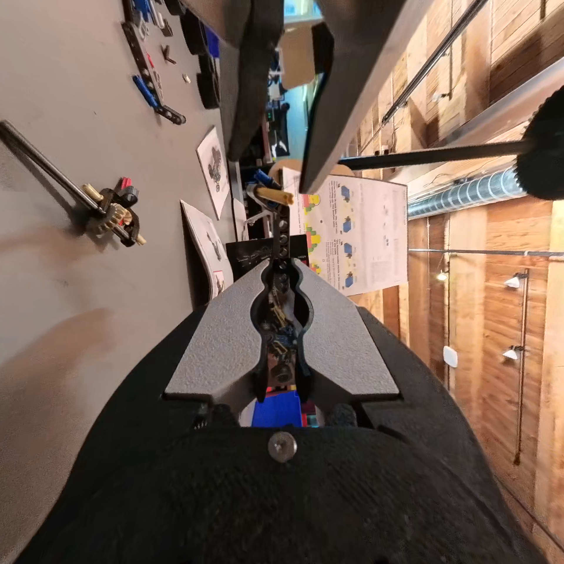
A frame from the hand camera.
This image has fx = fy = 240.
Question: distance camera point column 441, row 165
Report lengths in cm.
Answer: about 296.8 cm

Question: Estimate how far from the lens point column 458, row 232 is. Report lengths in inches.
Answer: about 123.2 in

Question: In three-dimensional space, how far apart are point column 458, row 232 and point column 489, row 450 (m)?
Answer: about 3.145 m

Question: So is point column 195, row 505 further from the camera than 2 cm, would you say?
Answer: yes

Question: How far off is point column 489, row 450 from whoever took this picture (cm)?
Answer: about 339.4 cm

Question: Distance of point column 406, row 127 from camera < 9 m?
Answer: yes

